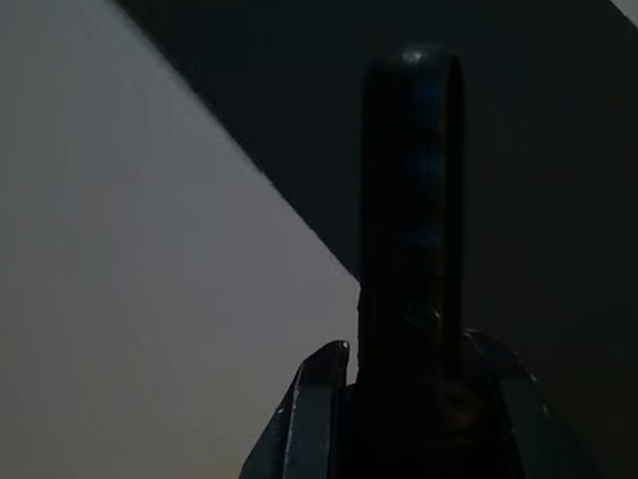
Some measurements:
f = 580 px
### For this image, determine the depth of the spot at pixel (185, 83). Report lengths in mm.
369

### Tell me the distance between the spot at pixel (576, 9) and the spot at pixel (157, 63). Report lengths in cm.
27.1

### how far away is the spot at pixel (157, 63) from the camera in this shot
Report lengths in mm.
372

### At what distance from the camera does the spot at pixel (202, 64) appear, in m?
0.371

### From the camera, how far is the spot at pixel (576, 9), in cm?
36.6

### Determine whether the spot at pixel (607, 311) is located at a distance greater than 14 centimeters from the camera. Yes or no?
yes

